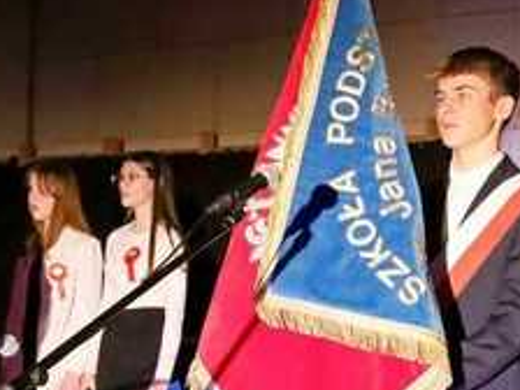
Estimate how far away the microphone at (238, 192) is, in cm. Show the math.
Edges: (209, 215), (268, 174)
True span across the line of sight: about 12.1 cm
Apparent span = sqrt((268 - 209)^2 + (215 - 174)^2) = 72 px
Focal length: about 1580 px
Distance from the camera = focal length * true span / apparent span = 1580 * 12.1 / 72 = 265.5 cm
